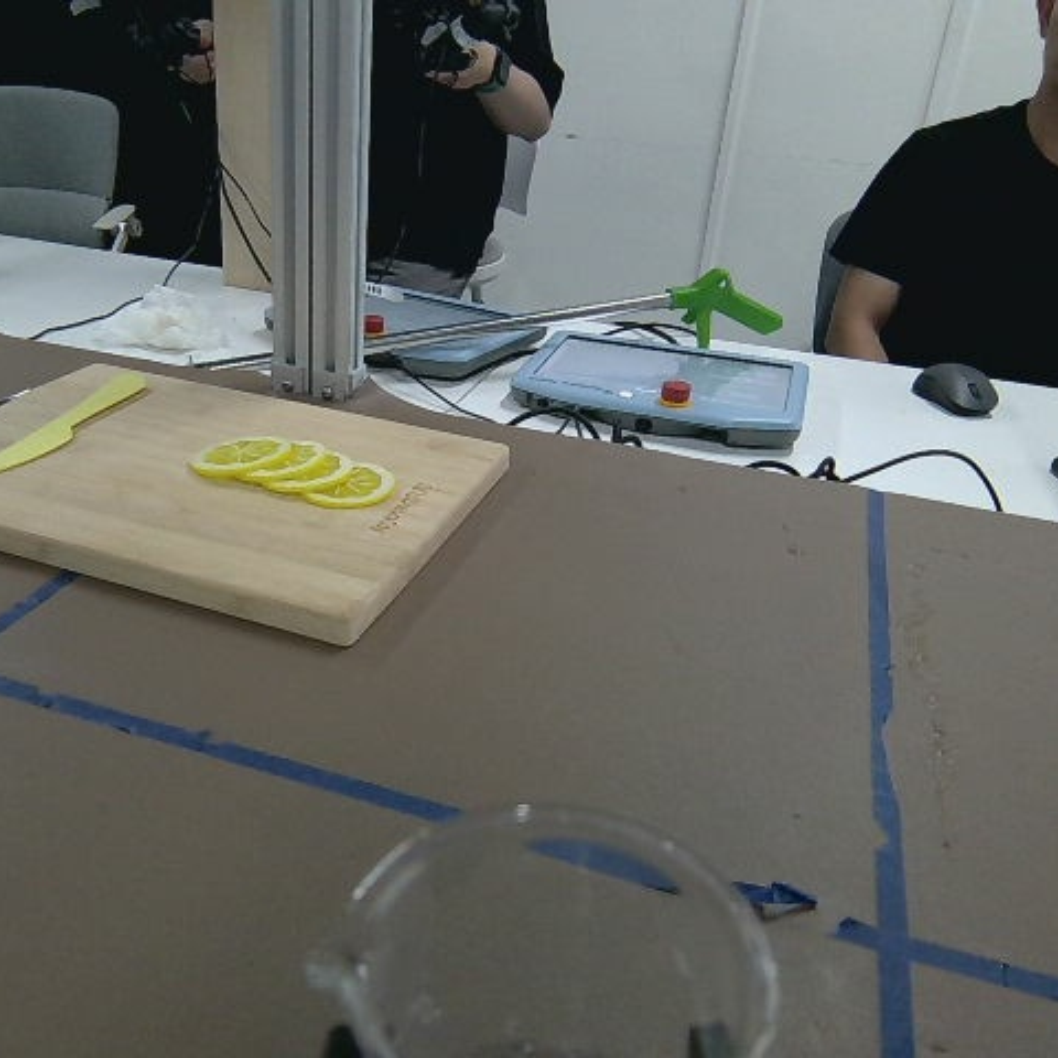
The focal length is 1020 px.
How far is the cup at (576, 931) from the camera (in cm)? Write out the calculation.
Actual size: about 14.4 cm
Edges: (331, 931), (761, 931)
Apparent size = 761 - 331 = 430 px
Distance from the camera = focal length * actual size / apparent size = 1020 * 14.4 / 430 = 34.2 cm
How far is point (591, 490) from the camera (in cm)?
65.4
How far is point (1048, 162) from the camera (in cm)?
145.3
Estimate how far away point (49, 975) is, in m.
0.31
